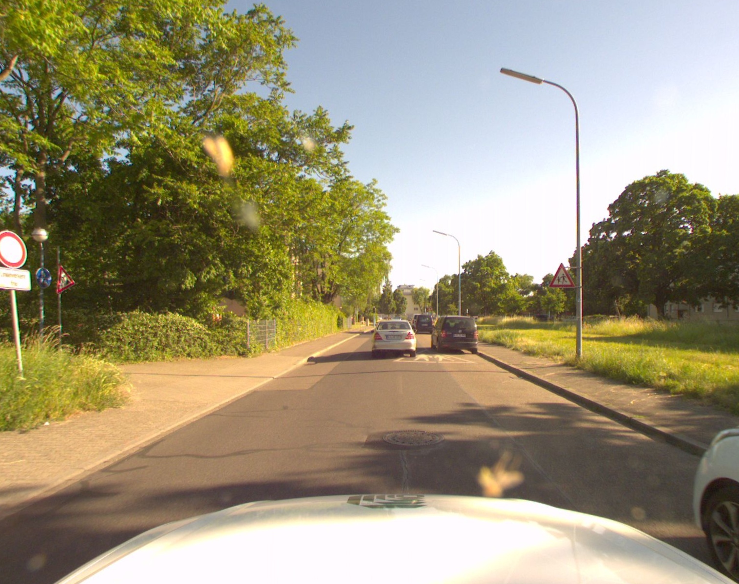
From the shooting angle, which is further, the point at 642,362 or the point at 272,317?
the point at 272,317

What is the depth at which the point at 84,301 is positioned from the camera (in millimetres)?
15791

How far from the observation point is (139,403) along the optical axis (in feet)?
29.3

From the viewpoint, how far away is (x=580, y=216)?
1421 cm

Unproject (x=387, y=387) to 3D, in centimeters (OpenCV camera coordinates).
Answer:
(39, 208, 1028)

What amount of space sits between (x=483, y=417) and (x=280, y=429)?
10.1 ft

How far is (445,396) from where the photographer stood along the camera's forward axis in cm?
917

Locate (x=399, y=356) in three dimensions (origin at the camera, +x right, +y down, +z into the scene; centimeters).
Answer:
(119, 252, 1847)

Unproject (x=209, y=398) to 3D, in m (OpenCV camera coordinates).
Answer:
(-3.20, 2.12, 9.48)

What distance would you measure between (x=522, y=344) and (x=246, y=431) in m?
17.0

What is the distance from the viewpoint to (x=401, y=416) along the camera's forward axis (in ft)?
23.6

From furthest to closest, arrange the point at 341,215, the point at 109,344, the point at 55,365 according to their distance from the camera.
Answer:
the point at 341,215
the point at 109,344
the point at 55,365

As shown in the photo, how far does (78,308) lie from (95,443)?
11.0m

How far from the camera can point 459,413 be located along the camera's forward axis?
24.3ft

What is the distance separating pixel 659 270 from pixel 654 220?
18.2 feet

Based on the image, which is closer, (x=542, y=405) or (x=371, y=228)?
(x=542, y=405)

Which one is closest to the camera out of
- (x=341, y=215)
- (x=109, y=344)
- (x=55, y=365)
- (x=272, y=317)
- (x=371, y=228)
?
(x=55, y=365)

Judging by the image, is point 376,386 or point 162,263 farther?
point 162,263

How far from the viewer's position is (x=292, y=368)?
15509 millimetres

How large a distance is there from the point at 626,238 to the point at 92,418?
57744mm

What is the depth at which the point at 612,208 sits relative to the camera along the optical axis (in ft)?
166

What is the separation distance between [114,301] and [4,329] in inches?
125

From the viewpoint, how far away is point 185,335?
53.2 feet
